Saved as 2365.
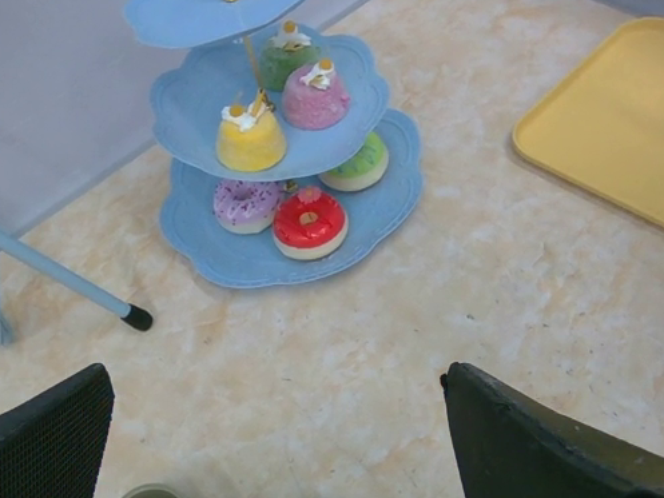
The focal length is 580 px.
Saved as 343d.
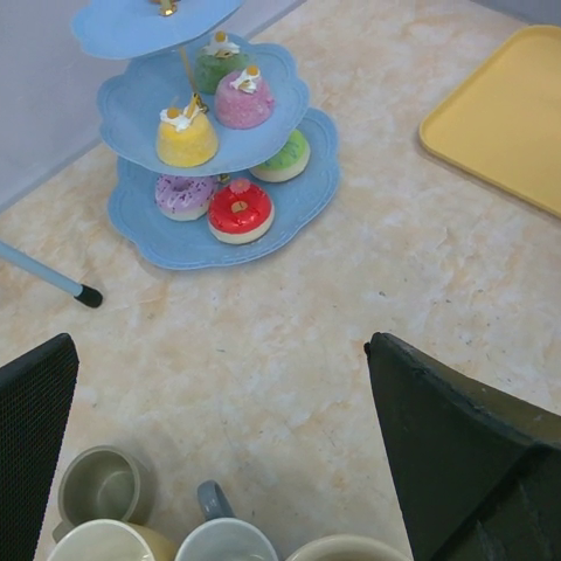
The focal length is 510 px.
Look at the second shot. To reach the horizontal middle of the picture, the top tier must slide right.
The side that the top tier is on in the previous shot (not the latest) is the left.
